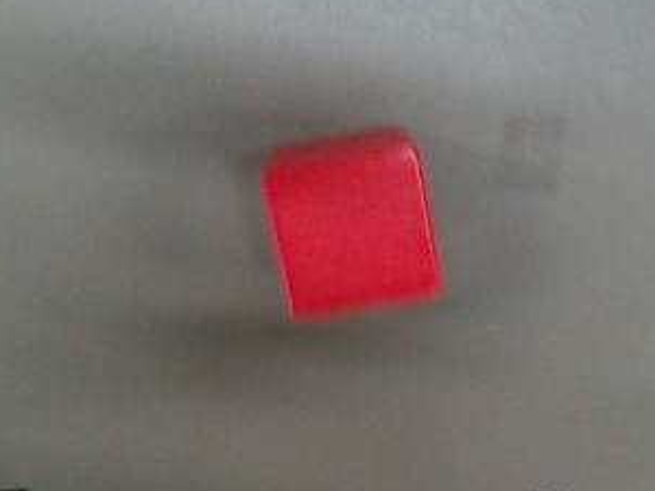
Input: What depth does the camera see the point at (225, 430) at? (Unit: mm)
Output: 338 mm.
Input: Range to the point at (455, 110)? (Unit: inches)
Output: 11.9 in.
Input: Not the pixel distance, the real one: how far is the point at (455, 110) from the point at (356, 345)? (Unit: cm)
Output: 9.7 cm.
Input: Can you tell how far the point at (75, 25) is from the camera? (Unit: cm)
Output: 29.0 cm.
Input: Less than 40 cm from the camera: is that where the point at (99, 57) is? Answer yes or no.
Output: Yes.
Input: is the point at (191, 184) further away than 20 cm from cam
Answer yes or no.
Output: Yes.
